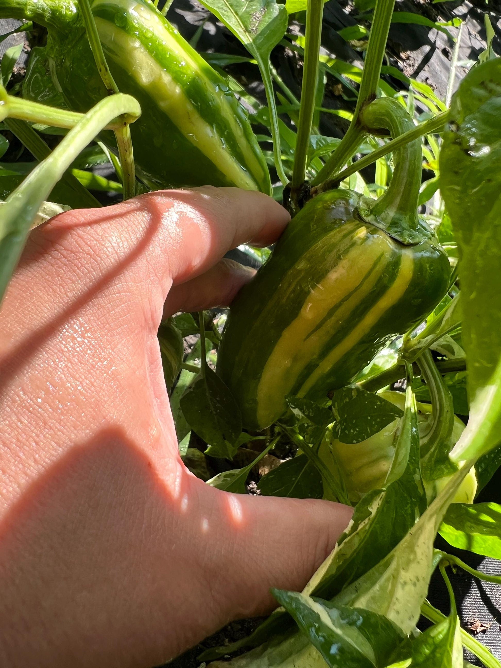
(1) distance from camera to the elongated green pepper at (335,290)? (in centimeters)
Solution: ~19.2 centimeters
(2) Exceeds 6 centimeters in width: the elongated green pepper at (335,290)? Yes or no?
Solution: no
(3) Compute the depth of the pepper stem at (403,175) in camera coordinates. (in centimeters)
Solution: ~19.1 centimeters
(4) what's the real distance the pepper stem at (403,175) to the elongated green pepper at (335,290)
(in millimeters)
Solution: ~36 millimeters
